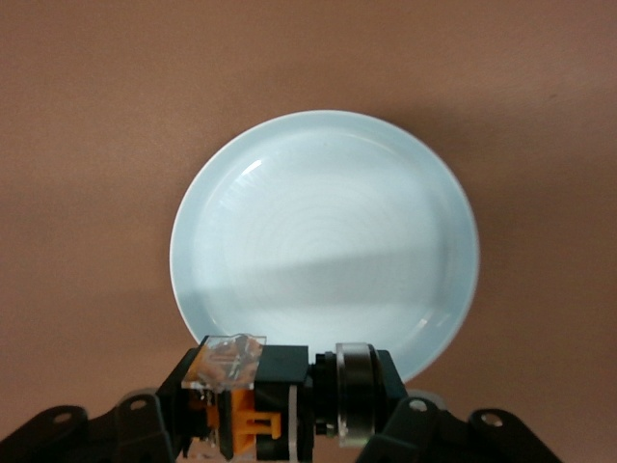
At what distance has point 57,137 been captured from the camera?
0.226 m

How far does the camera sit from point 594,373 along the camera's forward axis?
0.878 feet

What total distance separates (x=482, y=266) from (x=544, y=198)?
2.27 inches

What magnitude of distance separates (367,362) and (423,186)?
0.130 m

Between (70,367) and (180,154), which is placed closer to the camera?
(180,154)

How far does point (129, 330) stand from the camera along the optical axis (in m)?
0.257

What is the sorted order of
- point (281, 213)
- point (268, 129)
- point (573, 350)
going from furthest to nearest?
point (573, 350)
point (281, 213)
point (268, 129)

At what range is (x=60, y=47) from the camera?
21.5 cm

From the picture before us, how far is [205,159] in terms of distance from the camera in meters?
0.230

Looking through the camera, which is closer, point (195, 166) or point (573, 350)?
point (195, 166)

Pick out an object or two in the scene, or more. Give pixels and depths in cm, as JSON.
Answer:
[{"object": "orange switch", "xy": [252, 404], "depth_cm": 11.8}]

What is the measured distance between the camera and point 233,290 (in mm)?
245

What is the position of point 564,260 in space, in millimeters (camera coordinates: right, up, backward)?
(169, -17, -247)

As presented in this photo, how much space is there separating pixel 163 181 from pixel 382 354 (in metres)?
0.168

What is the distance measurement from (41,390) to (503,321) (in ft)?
1.091

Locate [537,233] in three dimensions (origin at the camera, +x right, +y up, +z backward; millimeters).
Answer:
(148, 1, -243)

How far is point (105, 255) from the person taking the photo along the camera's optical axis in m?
0.244

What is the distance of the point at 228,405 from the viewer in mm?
115
